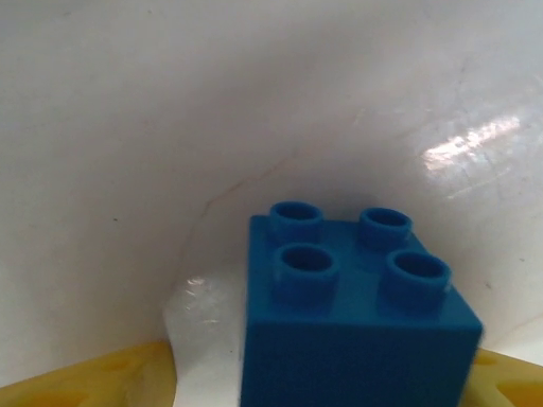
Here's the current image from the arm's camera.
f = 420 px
The spot at (363, 272) and the spot at (540, 307): how much farther off is the second one?
Options: 2.8 centimeters | 1.3 centimeters | 6.1 centimeters | 13.2 centimeters
2.8 centimeters
depth check: the blue lego at (351, 346) vs the spot at (217, 227), which is farther
Options: the blue lego at (351, 346) | the spot at (217, 227)
the spot at (217, 227)
The spot at (540, 307) from the spot at (363, 272), distance?
Options: 3.8 centimeters | 8.4 centimeters | 5.6 centimeters | 12.4 centimeters
5.6 centimeters
